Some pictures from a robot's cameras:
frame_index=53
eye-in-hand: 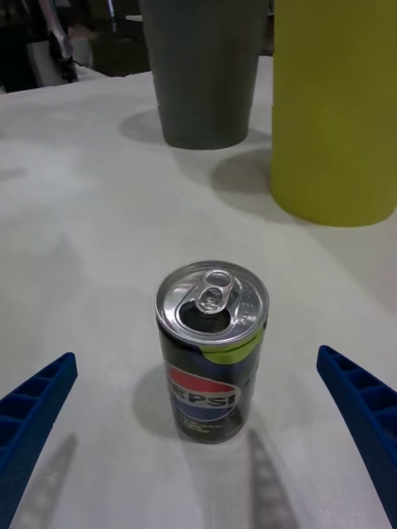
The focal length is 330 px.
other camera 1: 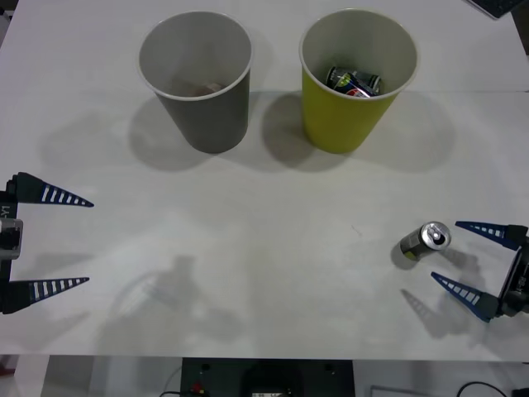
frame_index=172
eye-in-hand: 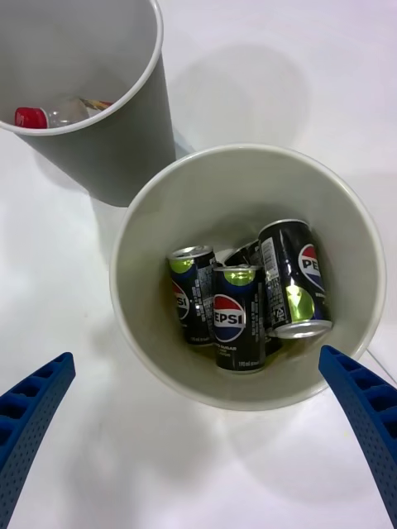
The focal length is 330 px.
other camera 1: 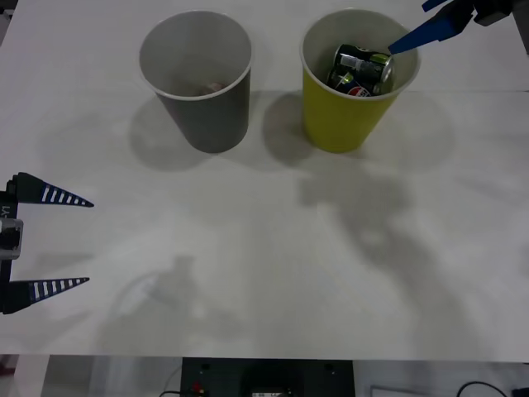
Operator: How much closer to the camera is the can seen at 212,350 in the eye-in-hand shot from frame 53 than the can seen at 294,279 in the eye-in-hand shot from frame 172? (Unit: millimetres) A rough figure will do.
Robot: 157
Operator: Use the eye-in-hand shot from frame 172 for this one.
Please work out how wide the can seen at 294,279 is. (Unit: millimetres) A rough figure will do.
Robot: 50
